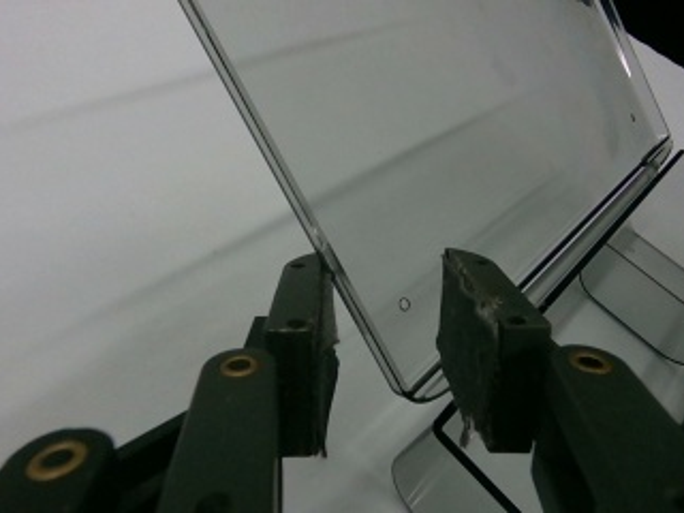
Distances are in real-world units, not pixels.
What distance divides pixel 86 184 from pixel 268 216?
6.8cm

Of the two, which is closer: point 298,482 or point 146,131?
point 298,482

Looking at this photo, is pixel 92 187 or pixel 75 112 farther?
pixel 75 112

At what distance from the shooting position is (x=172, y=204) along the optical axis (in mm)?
177

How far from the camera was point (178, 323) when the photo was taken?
148 millimetres

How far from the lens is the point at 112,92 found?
0.212 metres

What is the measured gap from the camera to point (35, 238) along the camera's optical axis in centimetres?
15.5

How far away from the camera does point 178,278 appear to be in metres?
0.158

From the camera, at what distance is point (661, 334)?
17.3 cm

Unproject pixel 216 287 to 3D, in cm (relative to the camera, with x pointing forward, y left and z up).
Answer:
(15.9, 4.3, -1.1)

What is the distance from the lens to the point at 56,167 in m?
0.176

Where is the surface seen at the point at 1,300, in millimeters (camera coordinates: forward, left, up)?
(140, 102, -13)

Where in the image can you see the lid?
(452, 137)

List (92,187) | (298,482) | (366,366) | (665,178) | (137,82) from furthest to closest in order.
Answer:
1. (137,82)
2. (665,178)
3. (92,187)
4. (366,366)
5. (298,482)

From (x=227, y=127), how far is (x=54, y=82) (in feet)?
0.257

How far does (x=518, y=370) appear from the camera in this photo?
0.071 m

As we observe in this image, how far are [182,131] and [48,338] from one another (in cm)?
10.7
